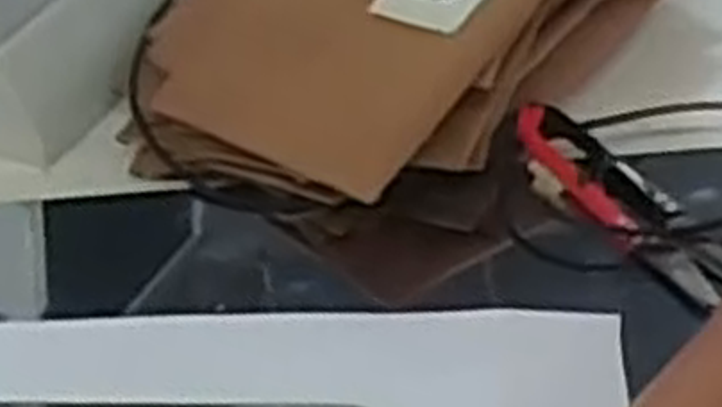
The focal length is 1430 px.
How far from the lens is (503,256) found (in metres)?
0.448

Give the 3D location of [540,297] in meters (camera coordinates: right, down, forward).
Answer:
(0.054, 0.028, 0.431)

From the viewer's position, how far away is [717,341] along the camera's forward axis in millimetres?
299

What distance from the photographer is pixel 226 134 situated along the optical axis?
1.533 feet

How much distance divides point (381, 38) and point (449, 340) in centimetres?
11.4

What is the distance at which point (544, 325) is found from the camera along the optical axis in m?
0.397

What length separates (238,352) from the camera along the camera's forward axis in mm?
410

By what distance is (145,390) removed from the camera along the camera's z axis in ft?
1.331

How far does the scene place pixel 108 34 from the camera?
1.757ft

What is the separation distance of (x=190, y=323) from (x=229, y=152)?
7.5cm

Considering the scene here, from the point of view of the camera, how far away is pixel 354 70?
46.6 centimetres

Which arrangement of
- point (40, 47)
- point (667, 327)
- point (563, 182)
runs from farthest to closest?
point (40, 47) > point (563, 182) > point (667, 327)

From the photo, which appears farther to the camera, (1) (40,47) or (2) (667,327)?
(1) (40,47)

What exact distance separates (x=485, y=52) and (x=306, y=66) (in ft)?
0.214

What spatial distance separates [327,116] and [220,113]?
0.040 metres

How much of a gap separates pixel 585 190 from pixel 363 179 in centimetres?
6.7

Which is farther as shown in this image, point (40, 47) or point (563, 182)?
point (40, 47)

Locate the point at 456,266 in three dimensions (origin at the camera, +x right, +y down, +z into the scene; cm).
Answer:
(3.1, 2.0, 46.2)

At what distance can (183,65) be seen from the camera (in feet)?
1.635

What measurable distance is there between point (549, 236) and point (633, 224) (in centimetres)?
3.0

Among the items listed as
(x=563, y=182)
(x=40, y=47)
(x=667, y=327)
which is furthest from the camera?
(x=40, y=47)

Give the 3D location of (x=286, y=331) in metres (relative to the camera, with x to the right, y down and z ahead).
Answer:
(-0.021, 0.037, 0.415)
